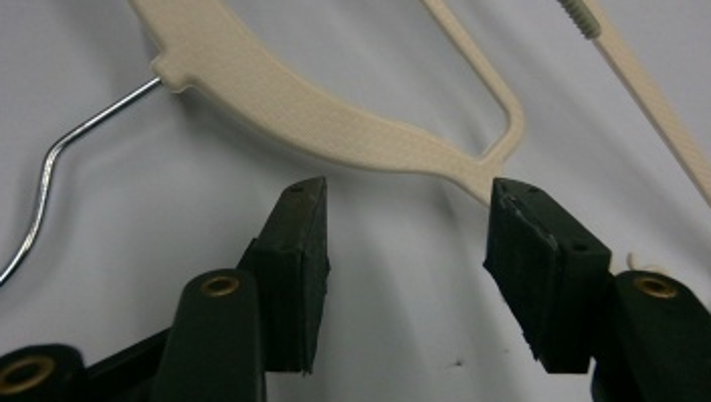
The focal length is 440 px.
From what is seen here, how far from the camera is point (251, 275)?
7.2 centimetres

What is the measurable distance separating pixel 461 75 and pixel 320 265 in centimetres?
11.6

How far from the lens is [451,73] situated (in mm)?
170

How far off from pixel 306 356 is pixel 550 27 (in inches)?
8.22

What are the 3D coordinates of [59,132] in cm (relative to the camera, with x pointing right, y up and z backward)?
(-7.0, 1.6, -10.5)

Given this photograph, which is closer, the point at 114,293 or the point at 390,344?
the point at 114,293

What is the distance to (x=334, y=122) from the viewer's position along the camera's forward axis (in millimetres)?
92

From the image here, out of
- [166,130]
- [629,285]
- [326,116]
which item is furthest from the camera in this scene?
[166,130]

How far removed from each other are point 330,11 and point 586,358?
0.136m

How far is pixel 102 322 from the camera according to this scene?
9.4cm

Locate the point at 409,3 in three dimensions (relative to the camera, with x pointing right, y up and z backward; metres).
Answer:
(0.022, 0.081, -0.176)

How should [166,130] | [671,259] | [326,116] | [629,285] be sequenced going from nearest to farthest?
[629,285]
[326,116]
[166,130]
[671,259]

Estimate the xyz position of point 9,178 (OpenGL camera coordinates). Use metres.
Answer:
(-0.075, 0.005, -0.097)

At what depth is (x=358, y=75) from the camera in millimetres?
150

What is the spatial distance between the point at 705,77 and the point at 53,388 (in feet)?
1.137

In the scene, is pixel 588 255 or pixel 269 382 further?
pixel 269 382

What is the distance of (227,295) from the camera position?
68mm

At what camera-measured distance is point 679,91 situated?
0.242m

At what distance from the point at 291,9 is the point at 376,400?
0.411 feet

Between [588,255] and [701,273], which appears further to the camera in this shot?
[701,273]

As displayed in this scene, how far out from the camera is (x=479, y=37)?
187 millimetres

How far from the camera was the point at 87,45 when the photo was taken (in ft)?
0.380

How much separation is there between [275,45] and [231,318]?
10.3 cm
